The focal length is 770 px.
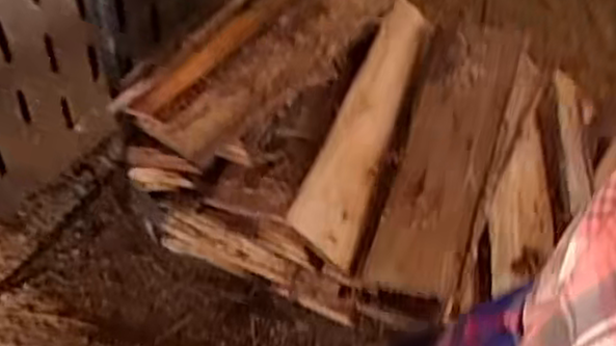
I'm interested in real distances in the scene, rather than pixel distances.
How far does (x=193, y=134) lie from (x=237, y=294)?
53.3 cm

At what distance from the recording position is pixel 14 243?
5.480ft

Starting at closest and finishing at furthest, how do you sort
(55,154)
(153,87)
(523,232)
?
(153,87) < (523,232) < (55,154)

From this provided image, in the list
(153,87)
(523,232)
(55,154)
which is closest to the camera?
(153,87)

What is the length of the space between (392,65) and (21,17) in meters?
0.652

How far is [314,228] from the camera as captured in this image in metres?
1.178

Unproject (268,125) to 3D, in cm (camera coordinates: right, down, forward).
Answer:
(-6.3, -7.7, 126.7)

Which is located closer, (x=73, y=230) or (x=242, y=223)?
(x=242, y=223)

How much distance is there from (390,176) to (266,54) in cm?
29.2

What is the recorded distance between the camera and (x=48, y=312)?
160.9 cm

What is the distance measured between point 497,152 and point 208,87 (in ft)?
1.709

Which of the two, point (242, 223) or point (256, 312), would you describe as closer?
point (242, 223)

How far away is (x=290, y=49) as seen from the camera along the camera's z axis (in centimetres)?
132.2

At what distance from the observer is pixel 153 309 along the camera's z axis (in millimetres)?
1654

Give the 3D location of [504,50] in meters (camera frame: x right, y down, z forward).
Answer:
(0.374, -0.232, 1.468)

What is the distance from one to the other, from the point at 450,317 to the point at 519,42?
0.641 m

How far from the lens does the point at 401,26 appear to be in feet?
4.717

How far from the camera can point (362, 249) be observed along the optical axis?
47.26 inches

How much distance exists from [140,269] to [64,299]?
167mm

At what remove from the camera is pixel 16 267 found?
1.667 m

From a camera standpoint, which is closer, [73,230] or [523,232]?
[523,232]

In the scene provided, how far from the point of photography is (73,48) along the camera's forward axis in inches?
58.35

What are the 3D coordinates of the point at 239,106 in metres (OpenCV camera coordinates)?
(-0.107, -0.104, 1.227)
